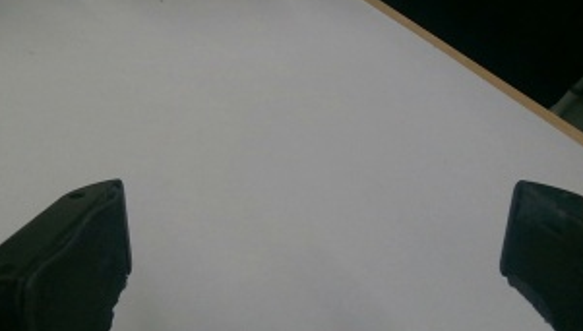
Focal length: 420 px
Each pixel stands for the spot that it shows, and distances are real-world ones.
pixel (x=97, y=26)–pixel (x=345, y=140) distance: 7.0 inches
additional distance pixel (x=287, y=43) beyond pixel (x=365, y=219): 4.8 inches
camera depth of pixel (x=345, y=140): 10.5 inches
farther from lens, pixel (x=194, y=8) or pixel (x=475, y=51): pixel (x=475, y=51)
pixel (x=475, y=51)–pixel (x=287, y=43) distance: 59.4 inches
